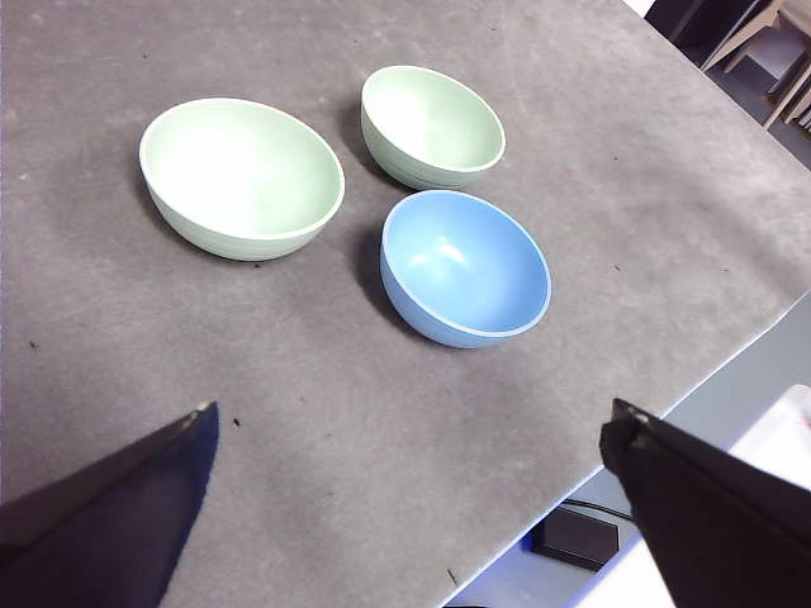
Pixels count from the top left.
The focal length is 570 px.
the blue bowl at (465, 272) sideways correction ... 43 millimetres right.
the blue bowl forward offset from the gripper tips along the approach axis ... 353 millimetres.
